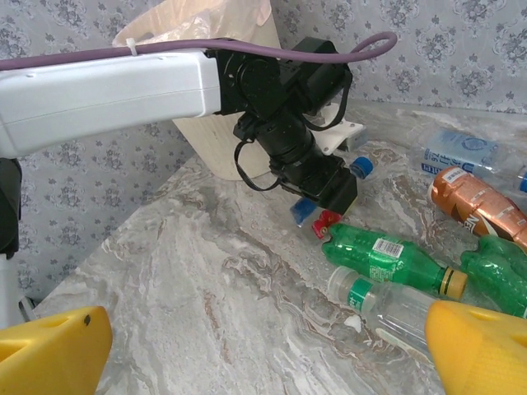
With the copper-orange bottle at pixel [487, 213] as the goal, is the required motion of the green bottle at pixel [381, 257] to the left or to the right in the image? Return JSON. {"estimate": "right"}
Is the green bottle at pixel [381, 257] narrow enough to fit between gripper fingers opened all the way to 0.9 inches? Return JSON. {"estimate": false}
